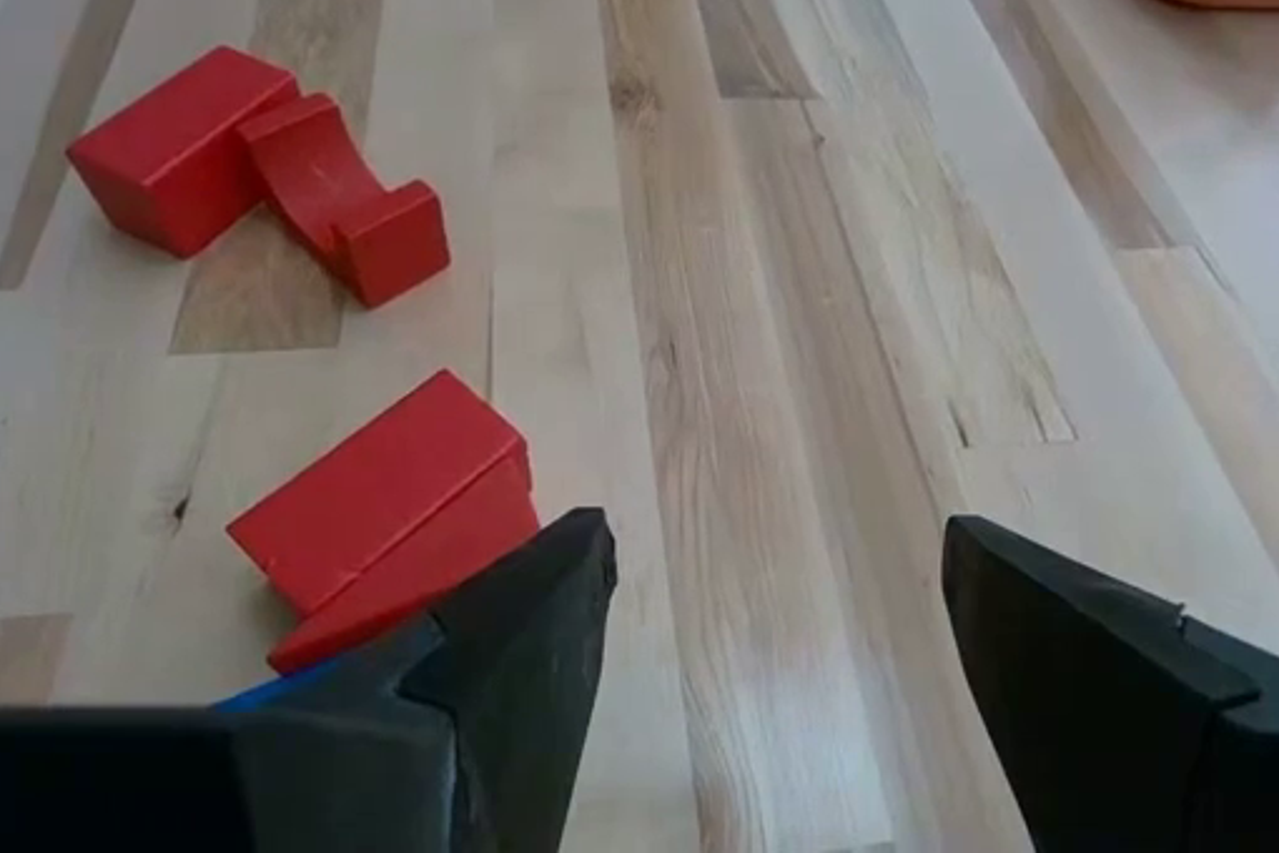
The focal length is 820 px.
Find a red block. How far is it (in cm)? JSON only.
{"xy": [159, 161], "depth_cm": 22.8}
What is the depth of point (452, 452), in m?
0.189
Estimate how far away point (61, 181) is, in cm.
25.8
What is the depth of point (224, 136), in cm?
23.8
